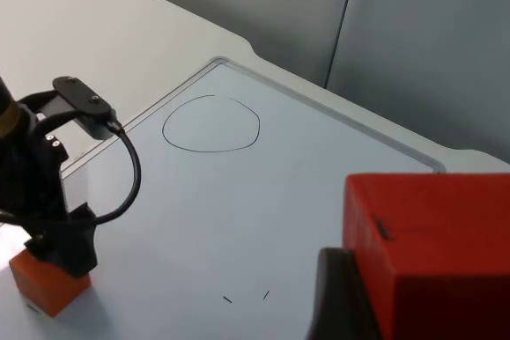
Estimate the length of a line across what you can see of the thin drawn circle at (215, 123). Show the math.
Actual span ≈ 13.4 cm
Endpoints: (164, 123), (260, 123)
Span in pixels = 260 - 164 = 96 px
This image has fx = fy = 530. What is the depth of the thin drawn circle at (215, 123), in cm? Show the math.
Depth = focal length · actual span / span in pixels = 530 · 13.4 / 96 = 74.0 cm
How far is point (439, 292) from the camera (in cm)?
8.0
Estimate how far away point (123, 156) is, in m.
0.69
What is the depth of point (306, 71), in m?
0.95
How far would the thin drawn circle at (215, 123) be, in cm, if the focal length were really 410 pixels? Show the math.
Depth = focal length · actual span / span in pixels = 410 · 13.4 / 96 = 57.2 cm
